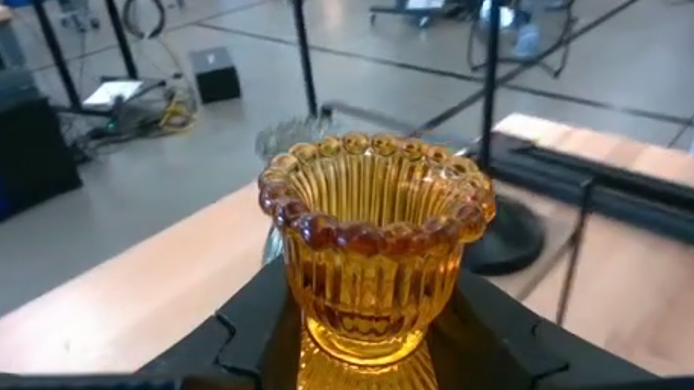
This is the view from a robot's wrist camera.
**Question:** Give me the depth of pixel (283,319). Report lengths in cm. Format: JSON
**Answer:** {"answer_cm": 7.5}

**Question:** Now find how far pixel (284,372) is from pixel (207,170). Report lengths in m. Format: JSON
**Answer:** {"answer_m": 2.559}

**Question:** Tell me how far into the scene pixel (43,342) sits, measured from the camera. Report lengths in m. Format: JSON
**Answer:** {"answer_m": 0.242}

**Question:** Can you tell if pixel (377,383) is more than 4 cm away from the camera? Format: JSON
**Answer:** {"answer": true}

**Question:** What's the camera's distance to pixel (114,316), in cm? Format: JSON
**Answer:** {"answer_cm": 25.6}

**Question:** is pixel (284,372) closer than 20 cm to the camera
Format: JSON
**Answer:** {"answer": true}

